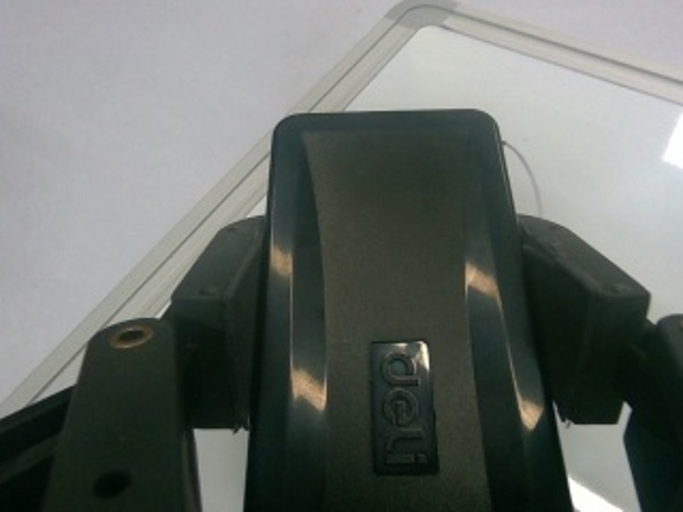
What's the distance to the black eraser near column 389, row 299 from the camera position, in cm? 7.7 centimeters
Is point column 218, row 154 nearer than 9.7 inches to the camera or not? yes
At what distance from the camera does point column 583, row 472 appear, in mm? 113 millimeters
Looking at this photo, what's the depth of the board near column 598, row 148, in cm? 16.1 centimeters
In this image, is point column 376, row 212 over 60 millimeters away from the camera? yes
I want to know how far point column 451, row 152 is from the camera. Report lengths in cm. 8.7 centimeters
